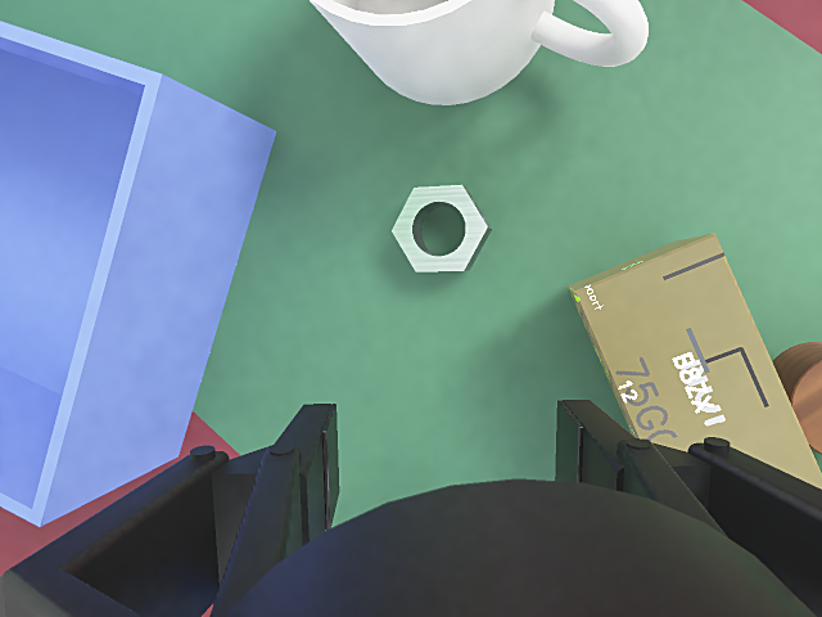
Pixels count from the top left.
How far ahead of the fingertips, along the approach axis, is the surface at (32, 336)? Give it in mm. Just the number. 139
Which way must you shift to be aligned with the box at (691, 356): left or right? right
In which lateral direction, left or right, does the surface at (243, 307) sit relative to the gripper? left
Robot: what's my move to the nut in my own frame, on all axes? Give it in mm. left: 6, up: 56, forward: 88
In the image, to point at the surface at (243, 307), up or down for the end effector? up
